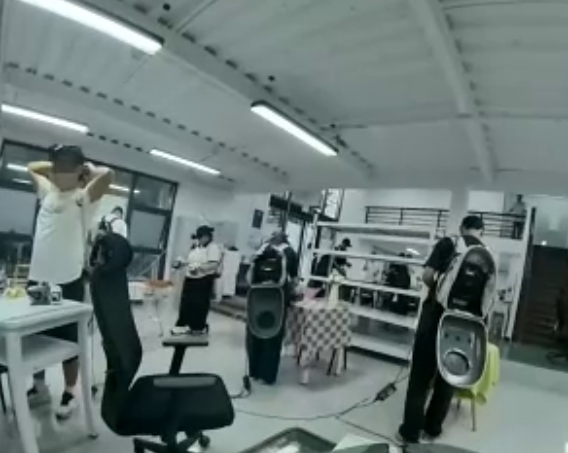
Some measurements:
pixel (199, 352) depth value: 331 centimetres.
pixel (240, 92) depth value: 294 centimetres.
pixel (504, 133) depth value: 249 centimetres.
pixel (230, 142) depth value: 473 centimetres.
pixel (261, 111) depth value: 286 centimetres.
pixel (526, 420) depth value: 152 centimetres.
